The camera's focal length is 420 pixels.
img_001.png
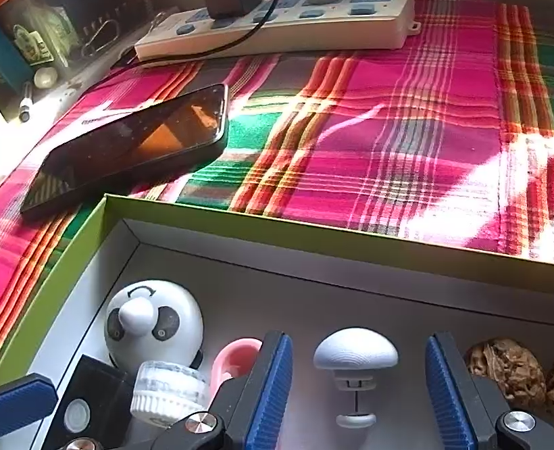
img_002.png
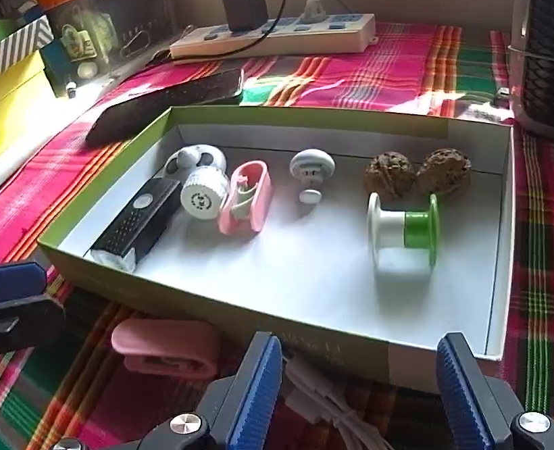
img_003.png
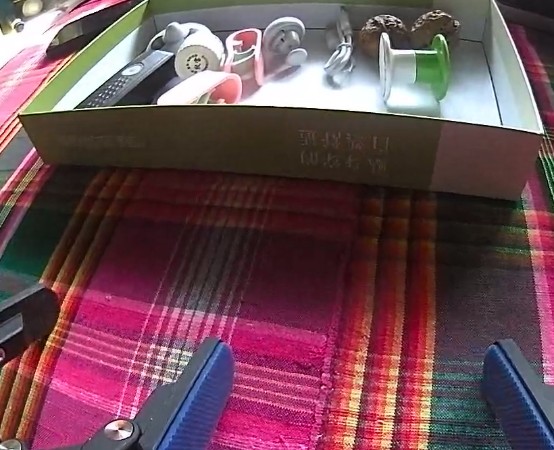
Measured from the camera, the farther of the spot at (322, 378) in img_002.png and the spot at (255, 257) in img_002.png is the spot at (255, 257) in img_002.png.
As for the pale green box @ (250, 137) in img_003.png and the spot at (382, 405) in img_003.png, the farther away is the pale green box @ (250, 137) in img_003.png.
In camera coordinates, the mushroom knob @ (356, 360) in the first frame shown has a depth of 11.4 cm.
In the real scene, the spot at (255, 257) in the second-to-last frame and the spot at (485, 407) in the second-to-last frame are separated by 15.5 cm, point to point.
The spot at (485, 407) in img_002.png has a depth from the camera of 7.4 cm.
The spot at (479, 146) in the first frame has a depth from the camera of 18.8 cm.
